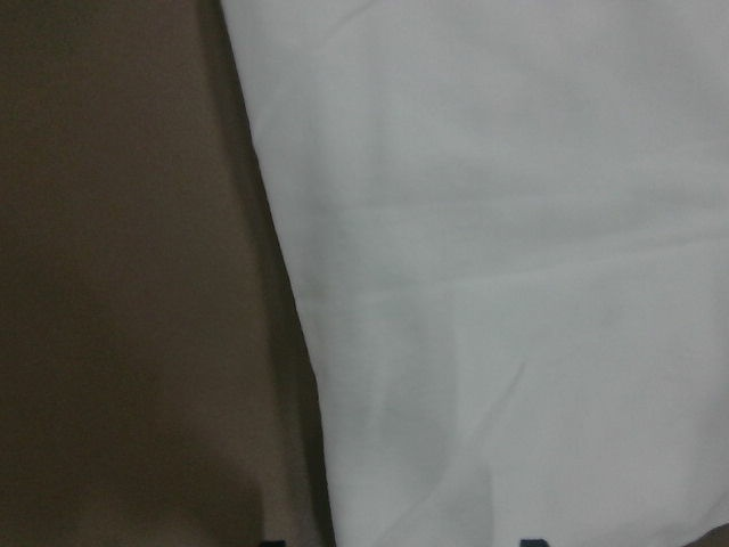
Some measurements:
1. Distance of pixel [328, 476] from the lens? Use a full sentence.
The camera sees pixel [328, 476] at a depth of 0.172 metres.
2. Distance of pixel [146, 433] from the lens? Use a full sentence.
The image puts pixel [146, 433] at a depth of 0.152 metres.
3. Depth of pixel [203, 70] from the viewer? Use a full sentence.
In this image, the depth of pixel [203, 70] is roughly 0.160 metres.
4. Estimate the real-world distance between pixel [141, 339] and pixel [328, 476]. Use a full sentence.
Pixel [141, 339] and pixel [328, 476] are 0.073 metres apart.
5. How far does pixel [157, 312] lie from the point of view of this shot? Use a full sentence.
As far as I can tell, pixel [157, 312] is 0.154 metres from the camera.
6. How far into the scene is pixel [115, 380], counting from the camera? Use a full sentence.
The distance between the lens and pixel [115, 380] is 0.150 metres.
